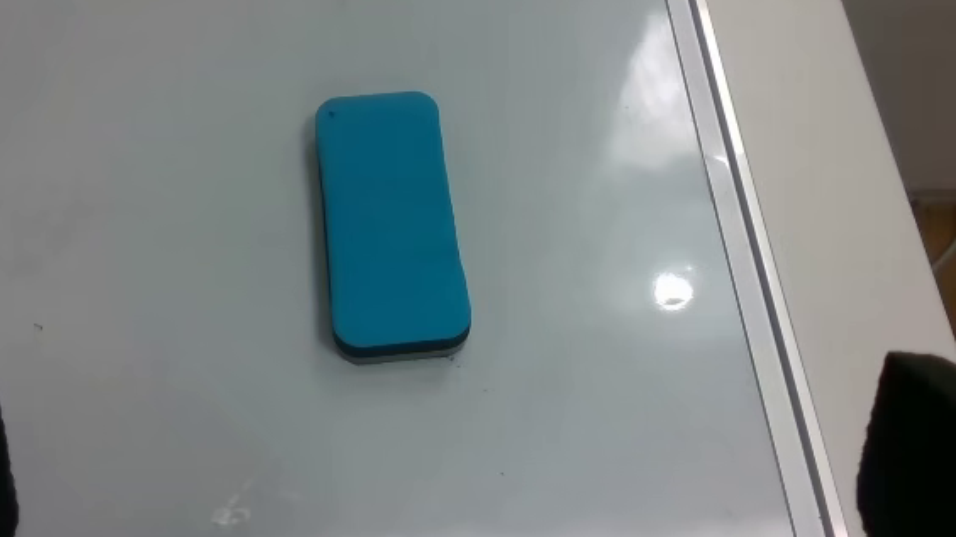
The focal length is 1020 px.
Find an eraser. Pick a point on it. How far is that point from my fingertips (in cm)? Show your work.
Where the fingertips would meet: at (449, 473), depth ≈ 12.0 cm
Eraser: at (389, 224), depth ≈ 42.9 cm
Forward = object depth − fingertip depth = 42.9 − 12.0 = 30.9 cm
Right of the fingertips ≈ -1.4 cm
Down from the fingertips ≈ -2.5 cm
Straight-line distance = √(forward² + right² + down²) = √(30.9² + (-1.4)² + (-2.5)²) = 31.0 cm
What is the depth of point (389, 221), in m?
0.430
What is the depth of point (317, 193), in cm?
45.6
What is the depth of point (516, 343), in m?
0.417
